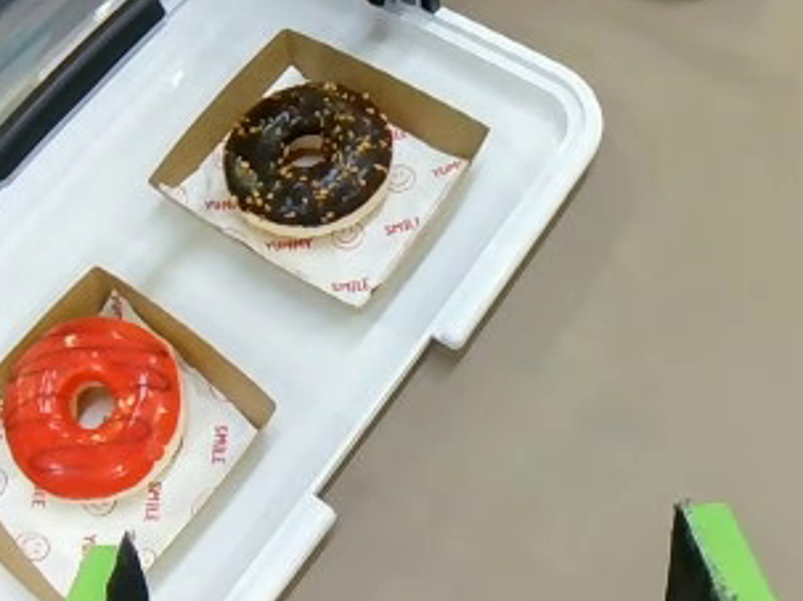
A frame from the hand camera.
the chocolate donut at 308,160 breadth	0.090 m
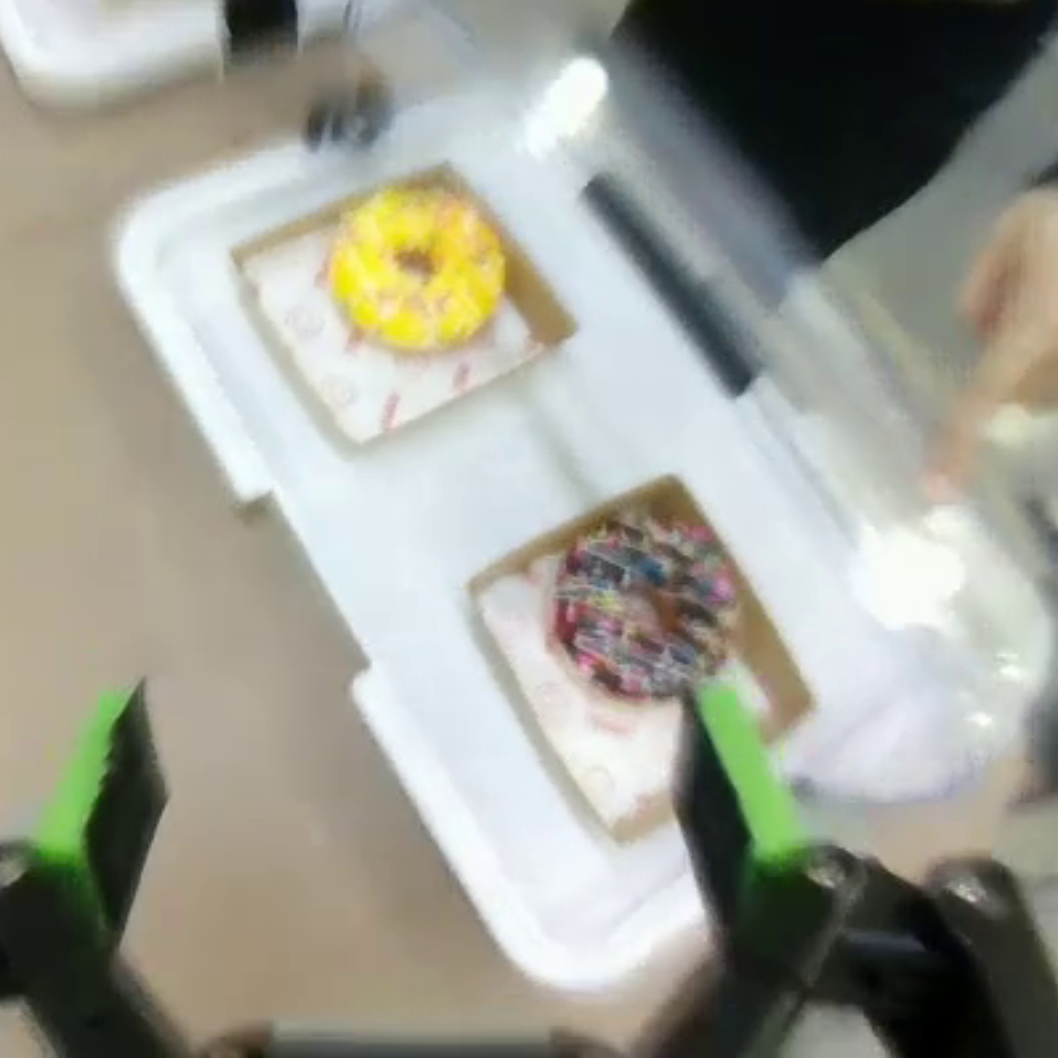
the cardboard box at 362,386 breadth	0.144 m
